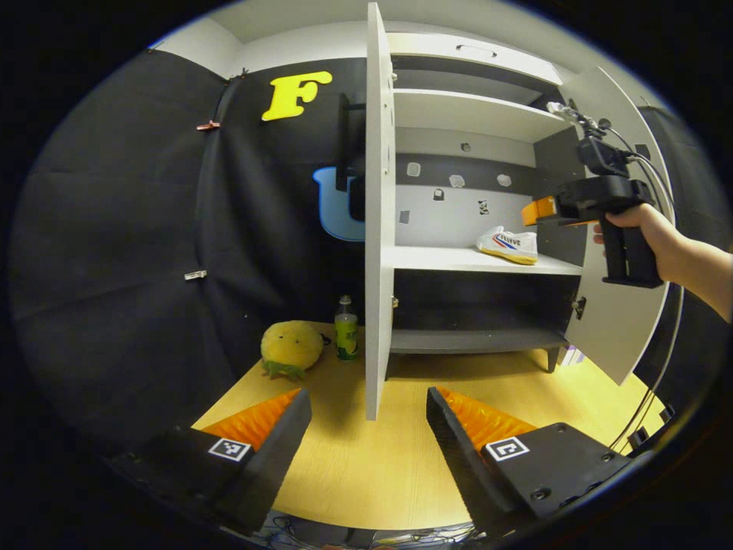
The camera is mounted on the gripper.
Distance from camera: which is greater, the shelved shoe located at (508, 245) or the green bottle located at (346, 338)?
The green bottle
Depth of the surface at (559, 325) from the viewer? A rough figure will do. Write numbers in words.
Forty-nine centimetres
Is it the surface at (405, 412) or the yellow plush toy located at (291, 347) that's closer to the camera?
The surface at (405, 412)
